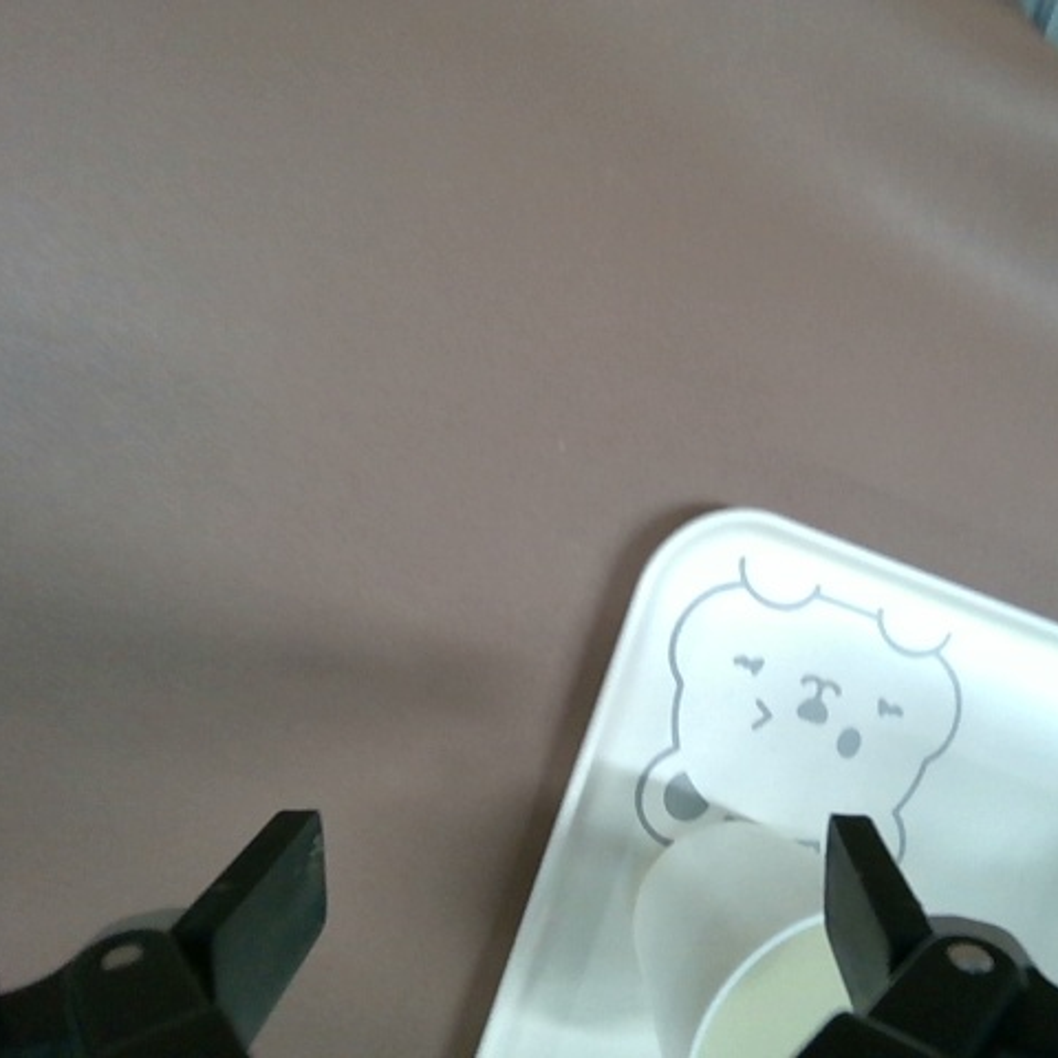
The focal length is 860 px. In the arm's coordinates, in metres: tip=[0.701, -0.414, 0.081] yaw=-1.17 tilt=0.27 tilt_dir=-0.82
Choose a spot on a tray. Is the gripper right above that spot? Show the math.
Tray: at (605, 737)
Spot straight below the gripper: (520, 758)
Gap right in the image ≈ 0.024 m
Gap up in the image ≈ 0.005 m
Image right, in the arm's axes = (cos(yaw), sin(yaw)) = (cos(-1.17), sin(-1.17)) = (0.390, -0.921)
Image up, in the arm's axes = (-sin(yaw), cos(yaw)) = (0.921, 0.390)
Move = gap right × image right + gap up × image up = 0.024 × (0.390, -0.921) + 0.005 × (0.921, 0.390) = (0.014, -0.020) m
Goal = tip + move = (0.701, -0.414) + (0.014, -0.020) = (0.715, -0.434) m
Length of the move = √(0.014² + (-0.020)²) = 0.024 m
Lined up (within 0.02 m)? 0.024 ≥ 0.02, so no
